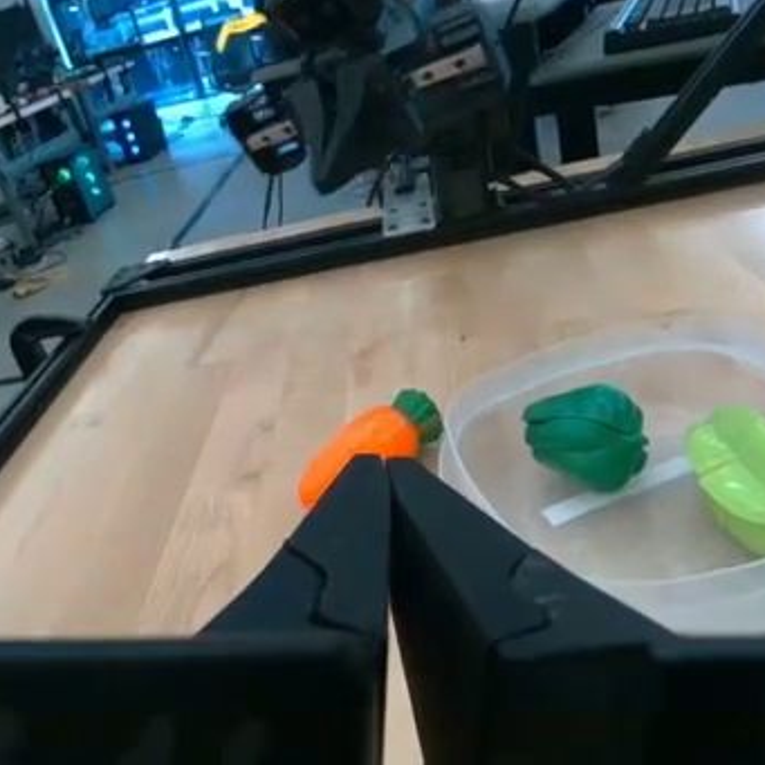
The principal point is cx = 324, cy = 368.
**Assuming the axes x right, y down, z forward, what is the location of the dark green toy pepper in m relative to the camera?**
(0.119, 0.032, 0.331)

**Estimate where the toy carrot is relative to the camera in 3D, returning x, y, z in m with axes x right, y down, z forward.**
(0.036, 0.034, 0.389)

